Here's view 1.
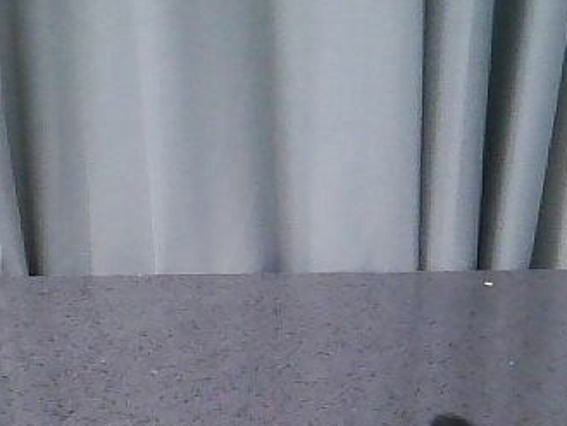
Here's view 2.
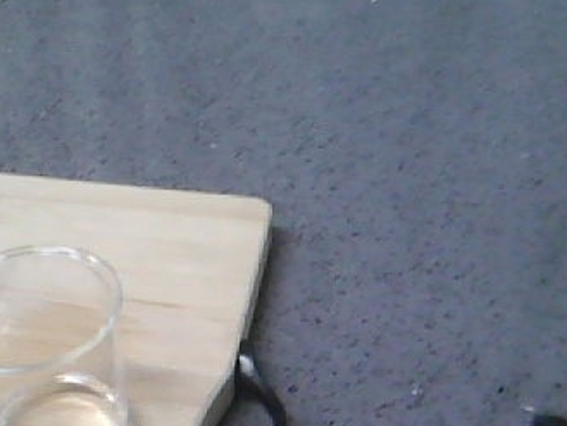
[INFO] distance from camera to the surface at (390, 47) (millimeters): 520
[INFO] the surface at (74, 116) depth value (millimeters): 450
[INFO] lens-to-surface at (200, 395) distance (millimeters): 271
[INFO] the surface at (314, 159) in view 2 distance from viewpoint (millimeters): 419
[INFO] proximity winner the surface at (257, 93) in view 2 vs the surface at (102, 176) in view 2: surface at (102, 176) in view 2
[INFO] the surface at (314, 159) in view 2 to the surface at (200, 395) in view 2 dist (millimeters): 176
